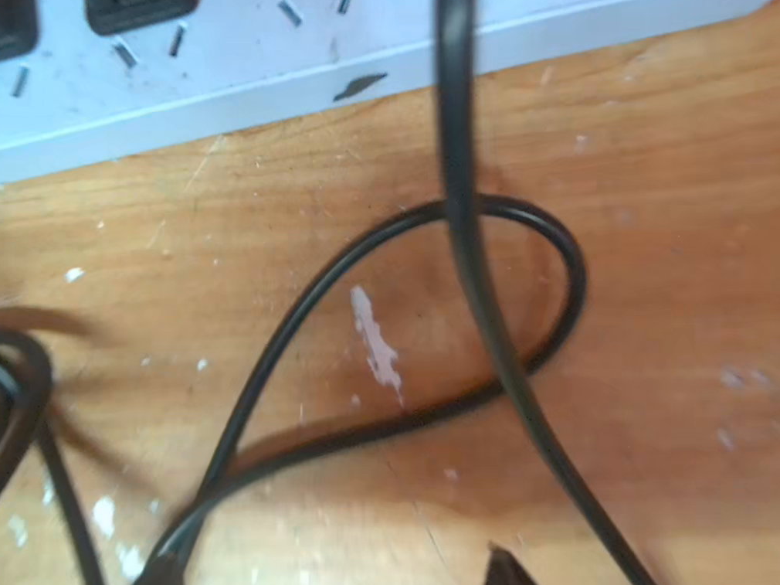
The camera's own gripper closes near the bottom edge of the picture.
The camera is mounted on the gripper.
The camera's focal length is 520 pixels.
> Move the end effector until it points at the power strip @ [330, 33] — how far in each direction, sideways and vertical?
2 millimetres left / 83 millimetres up
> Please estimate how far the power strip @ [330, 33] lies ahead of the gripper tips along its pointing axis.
73 millimetres
